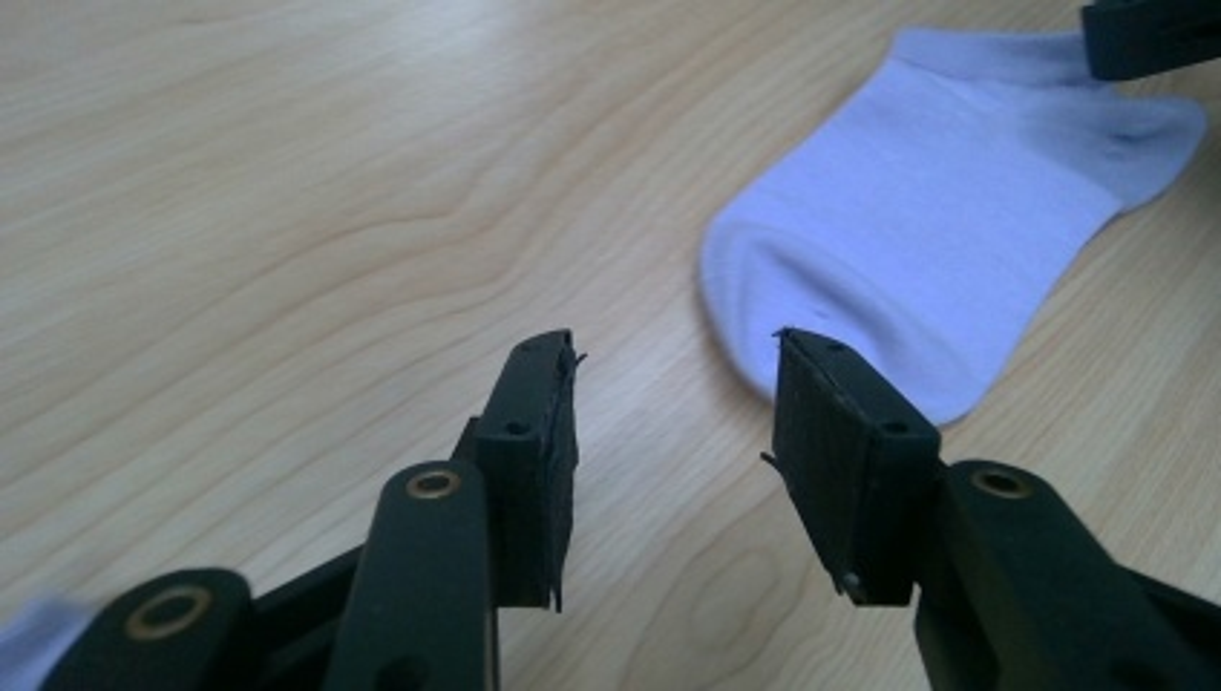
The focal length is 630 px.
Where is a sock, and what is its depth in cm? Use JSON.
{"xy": [897, 243], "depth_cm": 17.8}
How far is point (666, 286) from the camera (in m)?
0.17
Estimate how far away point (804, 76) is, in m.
0.21
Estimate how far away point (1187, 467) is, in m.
0.15
